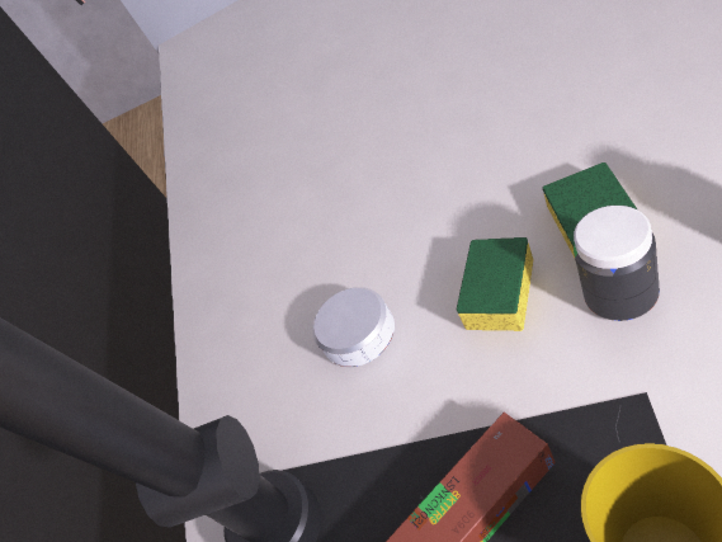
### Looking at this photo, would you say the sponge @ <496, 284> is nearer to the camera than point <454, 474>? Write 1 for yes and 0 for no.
0

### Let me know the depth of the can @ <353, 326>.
665 mm

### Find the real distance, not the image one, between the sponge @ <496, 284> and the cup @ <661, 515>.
242 mm

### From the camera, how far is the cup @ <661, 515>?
477 mm

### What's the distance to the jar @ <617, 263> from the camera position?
529 mm

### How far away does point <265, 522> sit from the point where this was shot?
536 mm

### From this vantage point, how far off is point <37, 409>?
340 mm

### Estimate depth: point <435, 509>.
508 mm

